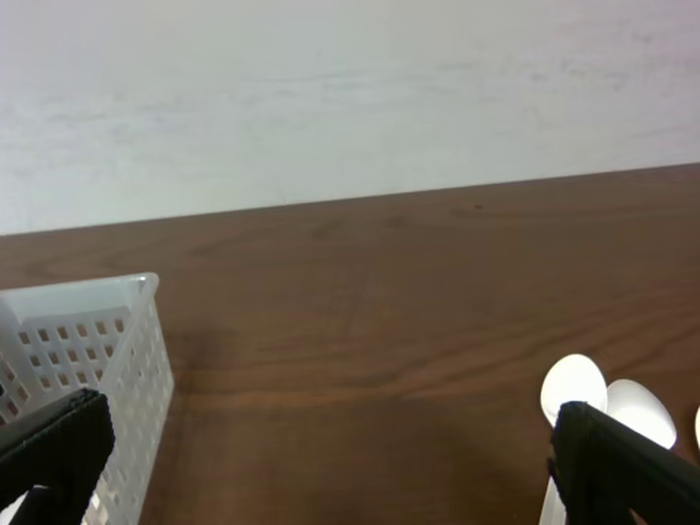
Question: From the fingertips, how far forward (along the gripper axis) is the white utensil at pixel [635, 407]?
Answer: 15.2 centimetres

Question: What's the depth of the white spoon at pixel [573, 381] in this frame?
Answer: 30.0 centimetres

Question: lateral delta fingertips to the white spoon at pixel [573, 381]
Answer: right: 15.6 centimetres

Question: How much do the fingers need to go left or right to get in line with the white utensil at pixel [635, 407]?
Answer: right: 18.6 centimetres

